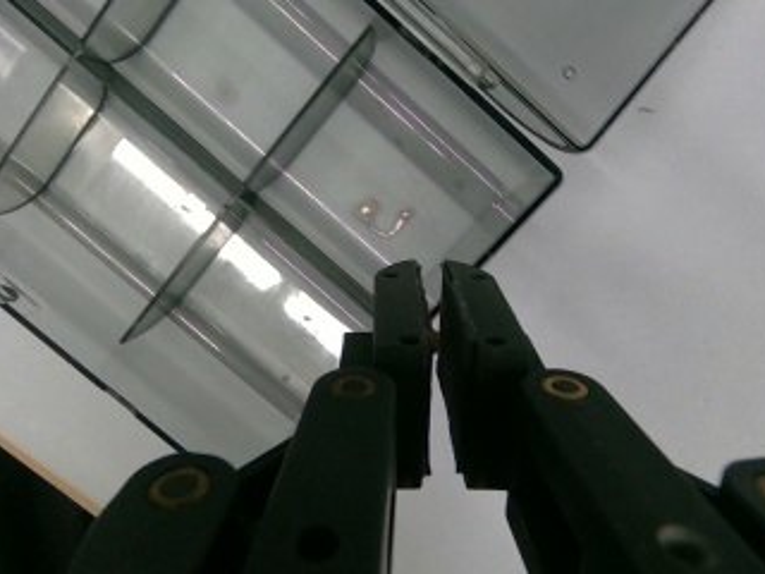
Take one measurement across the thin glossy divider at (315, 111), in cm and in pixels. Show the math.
True span ≈ 5.9 cm
Opposite edges: (254, 189), (373, 40)
Apparent span = √((373 − 254)² + (189 − 40)²) = 191 px
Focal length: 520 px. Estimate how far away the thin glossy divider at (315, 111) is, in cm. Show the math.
Distance from the camera = focal length × true span ÷ apparent span = 520 × 5.9 ÷ 191 = 16.1 cm
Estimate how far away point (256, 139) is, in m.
0.166
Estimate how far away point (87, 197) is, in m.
0.174
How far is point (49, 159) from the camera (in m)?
0.171
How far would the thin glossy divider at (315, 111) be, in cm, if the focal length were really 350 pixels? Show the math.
Distance from the camera = focal length × true span ÷ apparent span = 350 × 5.9 ÷ 191 = 10.8 cm
